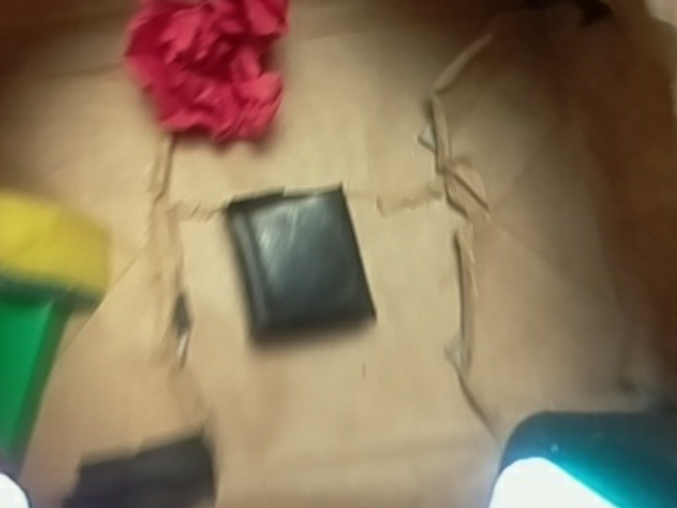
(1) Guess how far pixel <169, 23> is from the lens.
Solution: around 0.193 metres
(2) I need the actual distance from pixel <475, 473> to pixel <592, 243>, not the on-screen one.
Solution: around 0.091 metres
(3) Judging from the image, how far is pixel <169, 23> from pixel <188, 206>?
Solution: around 0.063 metres
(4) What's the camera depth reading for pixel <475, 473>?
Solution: around 0.213 metres
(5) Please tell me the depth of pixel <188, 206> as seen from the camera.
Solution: around 0.217 metres
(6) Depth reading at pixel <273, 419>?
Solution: around 0.209 metres
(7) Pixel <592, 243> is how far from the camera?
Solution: around 0.231 metres
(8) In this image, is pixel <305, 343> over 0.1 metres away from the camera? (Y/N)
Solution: Y
